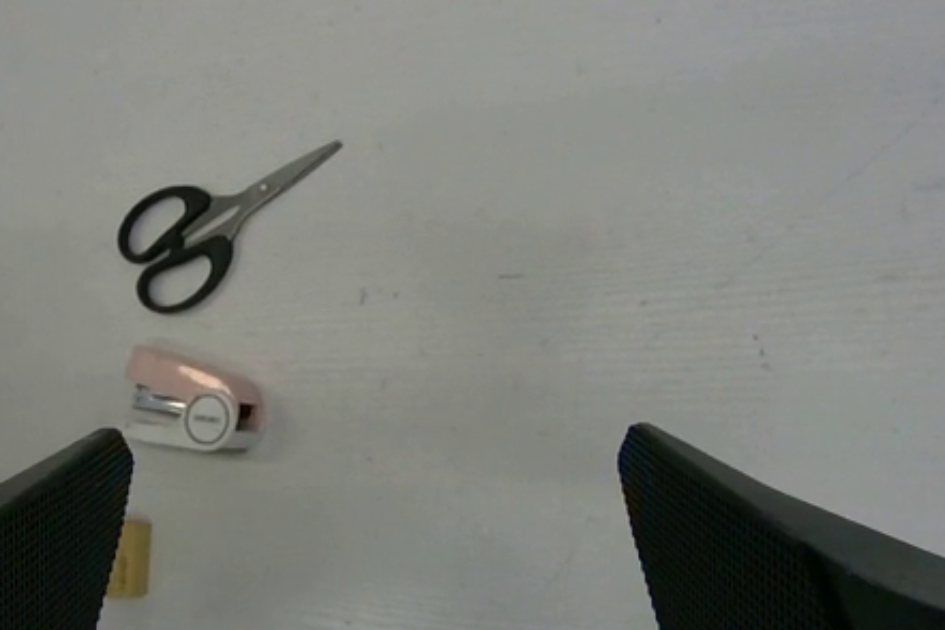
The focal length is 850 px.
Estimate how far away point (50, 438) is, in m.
0.406
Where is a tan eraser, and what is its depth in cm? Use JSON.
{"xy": [129, 581], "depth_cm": 36.6}
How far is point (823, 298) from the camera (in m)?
0.293
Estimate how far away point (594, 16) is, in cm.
33.5
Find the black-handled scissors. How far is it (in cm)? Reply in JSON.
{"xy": [208, 223], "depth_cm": 38.6}
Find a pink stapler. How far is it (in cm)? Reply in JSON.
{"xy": [196, 406], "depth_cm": 34.8}
